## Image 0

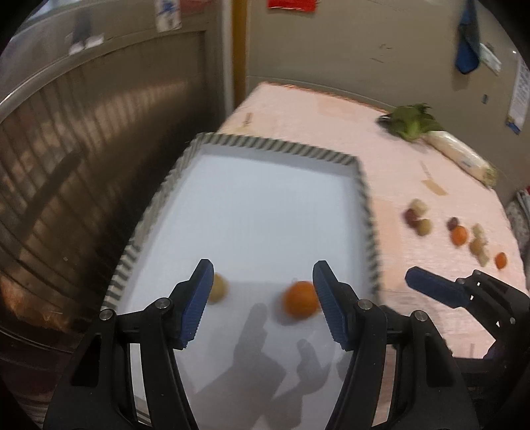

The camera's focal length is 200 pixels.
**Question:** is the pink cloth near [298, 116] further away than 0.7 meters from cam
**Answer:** nope

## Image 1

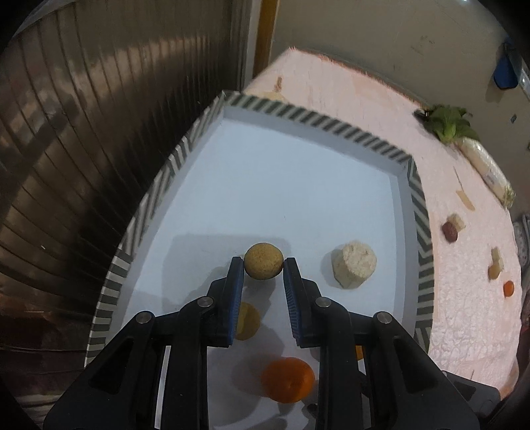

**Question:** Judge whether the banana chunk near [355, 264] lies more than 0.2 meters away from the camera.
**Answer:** nope

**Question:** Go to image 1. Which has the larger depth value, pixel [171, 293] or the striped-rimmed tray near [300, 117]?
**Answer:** the striped-rimmed tray near [300, 117]

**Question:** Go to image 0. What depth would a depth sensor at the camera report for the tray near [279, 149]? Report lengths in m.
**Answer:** 0.265 meters

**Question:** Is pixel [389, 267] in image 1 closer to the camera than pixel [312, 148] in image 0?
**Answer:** yep

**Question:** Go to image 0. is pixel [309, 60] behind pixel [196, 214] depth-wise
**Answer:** yep

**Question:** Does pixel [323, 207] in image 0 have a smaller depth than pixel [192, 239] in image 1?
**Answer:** nope

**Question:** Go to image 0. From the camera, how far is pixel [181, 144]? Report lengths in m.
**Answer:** 0.469 meters

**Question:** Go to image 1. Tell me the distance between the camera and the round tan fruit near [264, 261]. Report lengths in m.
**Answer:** 0.112 meters

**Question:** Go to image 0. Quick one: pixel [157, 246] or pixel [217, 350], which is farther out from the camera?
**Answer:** pixel [157, 246]

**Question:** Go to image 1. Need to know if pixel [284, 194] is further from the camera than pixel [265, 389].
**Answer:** yep

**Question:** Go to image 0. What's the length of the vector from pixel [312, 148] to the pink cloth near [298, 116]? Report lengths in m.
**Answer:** 0.184 meters

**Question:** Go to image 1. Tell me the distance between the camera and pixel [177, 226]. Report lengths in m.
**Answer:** 0.147 meters

